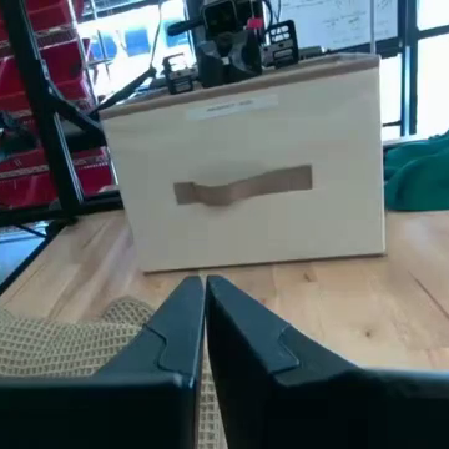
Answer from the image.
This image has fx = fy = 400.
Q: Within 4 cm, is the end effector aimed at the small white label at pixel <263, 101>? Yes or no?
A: No.
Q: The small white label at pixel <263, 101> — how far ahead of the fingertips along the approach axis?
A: About 31.7 cm.
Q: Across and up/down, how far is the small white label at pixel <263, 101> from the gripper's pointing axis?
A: 8.1 cm right, then 3.1 cm up.
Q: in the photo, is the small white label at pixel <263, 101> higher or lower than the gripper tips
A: Higher.
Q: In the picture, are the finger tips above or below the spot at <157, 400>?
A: Above.
